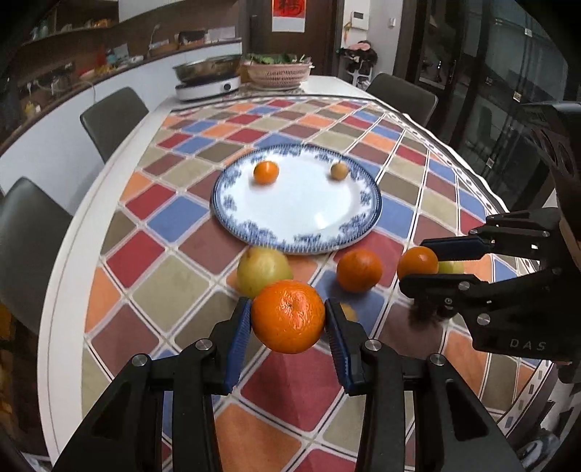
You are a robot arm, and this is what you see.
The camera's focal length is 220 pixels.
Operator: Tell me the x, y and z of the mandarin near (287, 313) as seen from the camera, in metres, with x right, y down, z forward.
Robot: [0.000, 0.029, 0.095]
